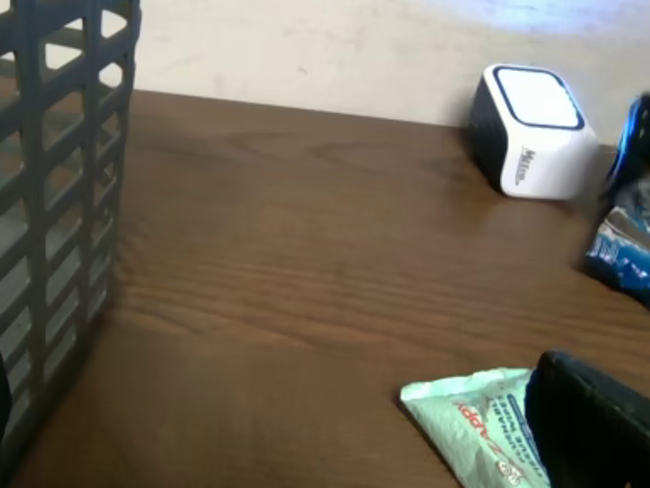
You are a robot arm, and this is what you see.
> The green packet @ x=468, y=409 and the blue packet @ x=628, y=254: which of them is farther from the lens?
blue packet
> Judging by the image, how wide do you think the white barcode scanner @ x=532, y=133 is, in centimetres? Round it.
12
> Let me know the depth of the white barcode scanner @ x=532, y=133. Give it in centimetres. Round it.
47
